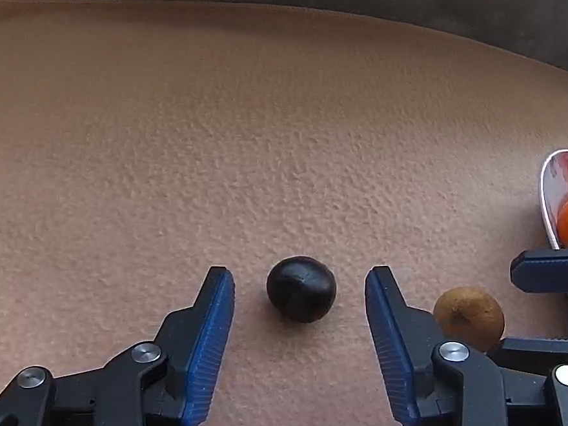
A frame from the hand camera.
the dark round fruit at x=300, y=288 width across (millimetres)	24
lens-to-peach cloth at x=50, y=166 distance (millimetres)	148
